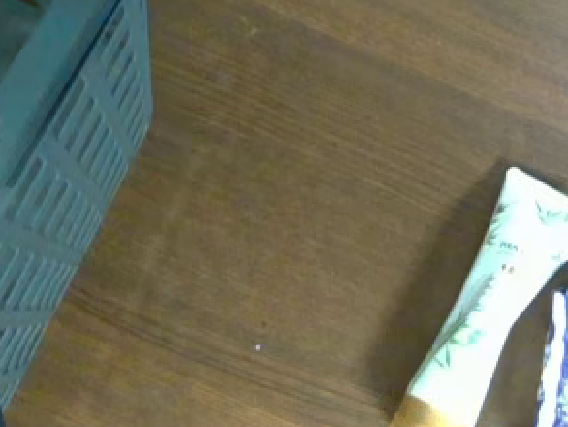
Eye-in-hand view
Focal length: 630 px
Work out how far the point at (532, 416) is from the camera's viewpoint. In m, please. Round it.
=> The camera is 0.45 metres from the point at (532, 416).
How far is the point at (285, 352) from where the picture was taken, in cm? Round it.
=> 45 centimetres.
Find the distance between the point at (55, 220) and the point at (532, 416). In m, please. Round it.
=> Best guess: 0.35 metres.
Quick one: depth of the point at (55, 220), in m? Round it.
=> I'd estimate 0.31 metres.
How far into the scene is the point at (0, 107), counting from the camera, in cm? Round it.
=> That's 18 centimetres.
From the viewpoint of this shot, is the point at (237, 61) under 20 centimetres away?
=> No
